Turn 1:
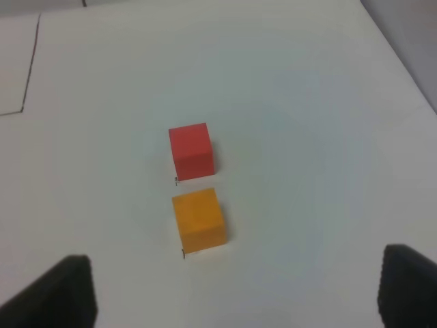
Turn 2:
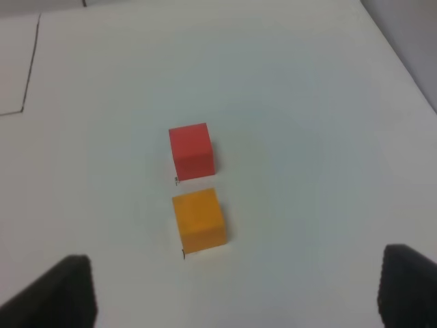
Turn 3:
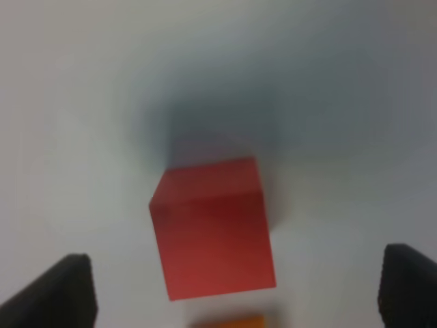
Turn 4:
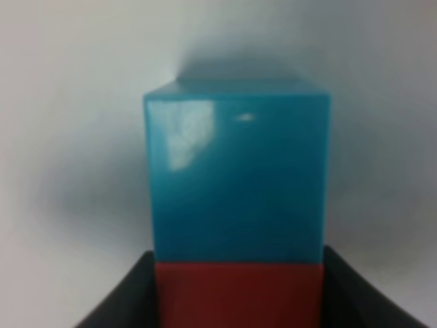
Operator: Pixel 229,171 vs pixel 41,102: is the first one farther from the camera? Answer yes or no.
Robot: No.
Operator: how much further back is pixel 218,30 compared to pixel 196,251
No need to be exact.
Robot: Pixel 218,30 sits deeper in the scene than pixel 196,251, by 1 inch.
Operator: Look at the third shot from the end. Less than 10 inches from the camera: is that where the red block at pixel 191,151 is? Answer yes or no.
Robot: No.
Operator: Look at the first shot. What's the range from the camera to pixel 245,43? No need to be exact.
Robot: The z-distance from the camera to pixel 245,43 is 24 inches.
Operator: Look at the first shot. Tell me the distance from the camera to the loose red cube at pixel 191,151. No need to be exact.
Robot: The loose red cube at pixel 191,151 is at a depth of 16 inches.
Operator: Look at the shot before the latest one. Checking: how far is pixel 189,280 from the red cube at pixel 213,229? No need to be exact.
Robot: The red cube at pixel 213,229 lies at a distance from pixel 189,280 of about 1 inch.
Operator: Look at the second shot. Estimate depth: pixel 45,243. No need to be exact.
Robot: Pixel 45,243 appears at a camera distance of 16 inches.
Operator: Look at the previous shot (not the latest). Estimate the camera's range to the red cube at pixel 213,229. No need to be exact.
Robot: The red cube at pixel 213,229 lies at roughly 6 inches from the camera.
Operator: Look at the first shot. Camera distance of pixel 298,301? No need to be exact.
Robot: From where the picture was taken, pixel 298,301 is about 14 inches away.
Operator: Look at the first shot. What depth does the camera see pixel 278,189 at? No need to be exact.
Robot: Pixel 278,189 appears at a camera distance of 17 inches.
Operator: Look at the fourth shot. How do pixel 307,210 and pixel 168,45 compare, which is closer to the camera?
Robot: In the depth comparison of pixel 307,210 and pixel 168,45, the closer one is pixel 307,210.
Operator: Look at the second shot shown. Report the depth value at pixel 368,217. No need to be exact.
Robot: Pixel 368,217 has a depth from the camera of 16 inches.
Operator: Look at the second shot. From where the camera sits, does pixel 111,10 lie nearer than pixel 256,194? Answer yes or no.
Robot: No.
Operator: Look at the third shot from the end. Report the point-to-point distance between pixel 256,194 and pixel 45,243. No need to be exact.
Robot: Pixel 256,194 and pixel 45,243 are 8 inches apart.
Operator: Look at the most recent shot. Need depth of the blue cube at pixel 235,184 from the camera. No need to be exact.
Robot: The z-distance from the camera to the blue cube at pixel 235,184 is 4 inches.
